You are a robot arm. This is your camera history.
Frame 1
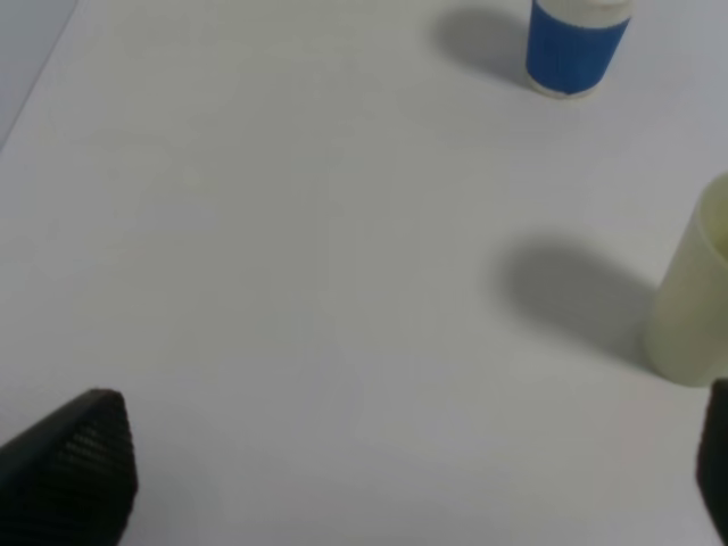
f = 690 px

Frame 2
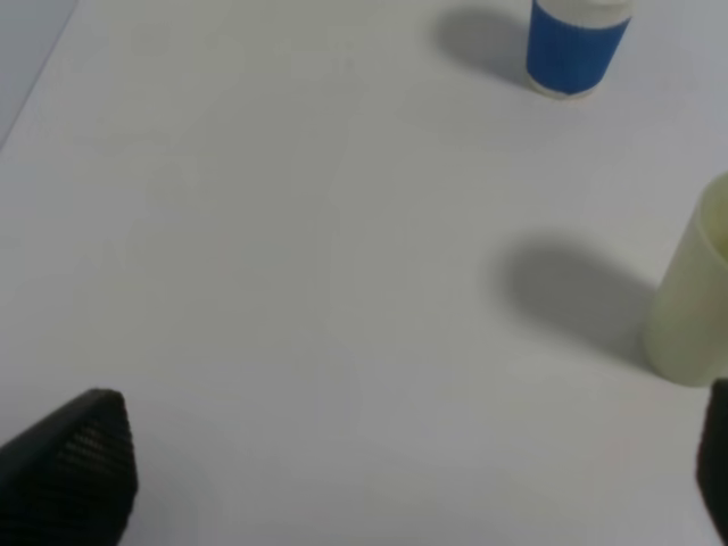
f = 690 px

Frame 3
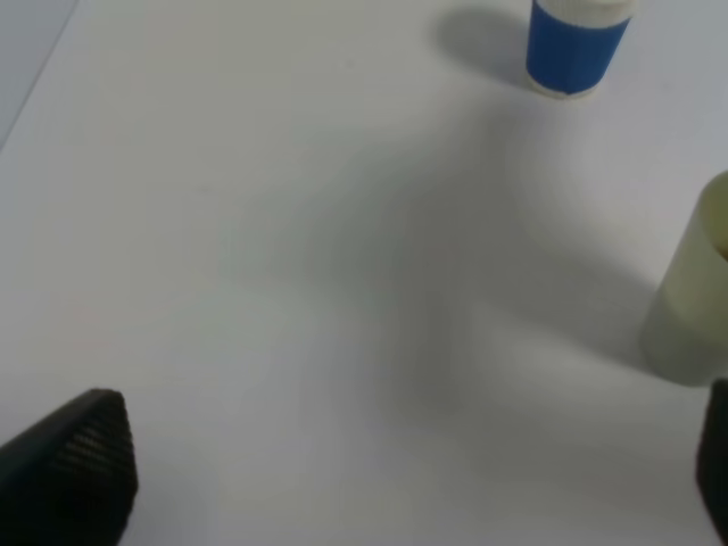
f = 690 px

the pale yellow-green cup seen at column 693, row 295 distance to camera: 30.3 cm
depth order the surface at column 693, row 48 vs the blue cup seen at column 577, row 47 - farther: The surface at column 693, row 48
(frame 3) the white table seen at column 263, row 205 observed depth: 43.1 cm
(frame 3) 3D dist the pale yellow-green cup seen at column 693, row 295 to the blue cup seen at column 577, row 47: 20.7 cm
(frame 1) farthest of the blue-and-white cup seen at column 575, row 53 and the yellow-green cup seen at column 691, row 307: The blue-and-white cup
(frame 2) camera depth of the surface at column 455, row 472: 32.1 cm
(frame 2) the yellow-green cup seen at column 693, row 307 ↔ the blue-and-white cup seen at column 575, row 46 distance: 20.9 cm
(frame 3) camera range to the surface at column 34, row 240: 41.3 cm
